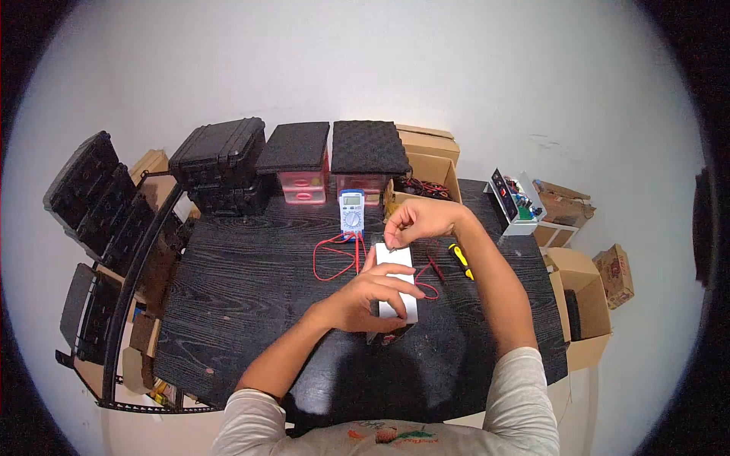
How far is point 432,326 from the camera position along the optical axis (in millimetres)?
506

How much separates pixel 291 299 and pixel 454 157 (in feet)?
2.854

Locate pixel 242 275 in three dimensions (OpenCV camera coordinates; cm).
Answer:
(-30.6, 12.9, 57.2)

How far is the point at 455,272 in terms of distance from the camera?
0.602 meters

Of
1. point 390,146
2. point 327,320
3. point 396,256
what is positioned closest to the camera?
point 327,320

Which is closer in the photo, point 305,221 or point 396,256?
point 396,256

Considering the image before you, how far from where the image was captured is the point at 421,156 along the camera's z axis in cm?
71.7

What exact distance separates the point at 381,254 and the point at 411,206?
94 millimetres

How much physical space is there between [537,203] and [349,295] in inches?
28.82

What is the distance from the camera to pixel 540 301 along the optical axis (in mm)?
536

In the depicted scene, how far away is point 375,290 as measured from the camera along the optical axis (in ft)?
1.033

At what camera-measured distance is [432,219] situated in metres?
0.350

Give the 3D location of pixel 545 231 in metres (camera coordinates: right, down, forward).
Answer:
(1.481, 0.032, 1.372)

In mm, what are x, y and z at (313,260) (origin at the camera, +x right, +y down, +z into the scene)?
(-110, 86, 607)

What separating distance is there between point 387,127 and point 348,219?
0.322 metres

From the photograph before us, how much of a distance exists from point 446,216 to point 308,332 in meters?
0.277

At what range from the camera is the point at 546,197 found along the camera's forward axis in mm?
1235

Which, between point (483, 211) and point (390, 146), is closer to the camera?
point (390, 146)

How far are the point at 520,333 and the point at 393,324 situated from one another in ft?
0.716

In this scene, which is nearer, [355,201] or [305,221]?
[355,201]

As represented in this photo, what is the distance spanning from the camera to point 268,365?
0.331 metres

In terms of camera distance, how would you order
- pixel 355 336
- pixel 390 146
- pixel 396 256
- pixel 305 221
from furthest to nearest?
pixel 305 221 → pixel 390 146 → pixel 355 336 → pixel 396 256

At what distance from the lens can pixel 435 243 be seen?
2.094 feet
